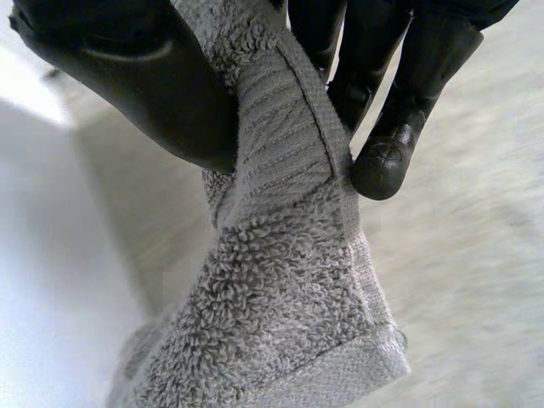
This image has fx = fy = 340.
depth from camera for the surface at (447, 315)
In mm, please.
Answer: 451 millimeters
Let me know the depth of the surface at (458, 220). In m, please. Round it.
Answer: 0.47 meters
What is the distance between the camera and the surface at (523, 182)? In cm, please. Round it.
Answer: 46 centimeters
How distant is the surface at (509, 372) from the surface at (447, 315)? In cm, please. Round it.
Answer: 9 centimeters
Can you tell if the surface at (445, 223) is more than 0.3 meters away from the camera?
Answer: yes
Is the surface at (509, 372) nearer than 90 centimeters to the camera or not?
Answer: yes
